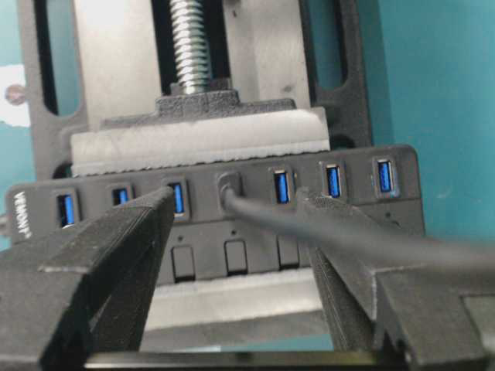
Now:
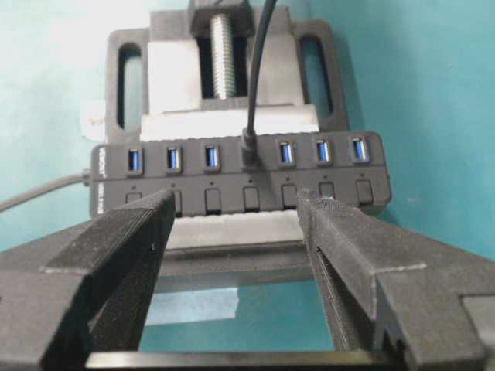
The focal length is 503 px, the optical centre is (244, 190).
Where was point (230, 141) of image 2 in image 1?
[202, 172]
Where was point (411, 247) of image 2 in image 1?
on the gripper
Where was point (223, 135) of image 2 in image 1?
[192, 161]
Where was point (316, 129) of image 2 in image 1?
[326, 146]
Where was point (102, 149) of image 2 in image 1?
[20, 195]
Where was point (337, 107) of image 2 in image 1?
[353, 70]
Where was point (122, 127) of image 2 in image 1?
[54, 110]
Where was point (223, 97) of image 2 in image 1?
[191, 89]
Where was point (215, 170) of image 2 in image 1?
[183, 218]
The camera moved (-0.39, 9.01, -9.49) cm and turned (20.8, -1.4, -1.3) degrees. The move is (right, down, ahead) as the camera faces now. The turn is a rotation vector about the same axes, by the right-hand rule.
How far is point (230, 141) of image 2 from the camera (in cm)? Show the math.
Match in image 1: (202, 172)
Lens distortion: small
Corrected for the turn = (202, 172) rotated by (-20.8, 1.4, 1.3) degrees = (211, 360)
Shift in y = 360 − 141 = 219 px
Pixels from centre = 360 − 190 = 170 px
Depth = (focal length × move down − pixels from centre × move ahead) ÷ shift = (503 × 9.01 − 170 × (-9.49)) ÷ 219 = (4532.03 − (-1613.3)) ÷ 219 = 6145.33 ÷ 219 = 28.1 cm
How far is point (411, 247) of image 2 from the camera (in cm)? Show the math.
Match in image 1: it moves with the camera, so can't triangulate
Depth by eye ≈ 9.6 cm
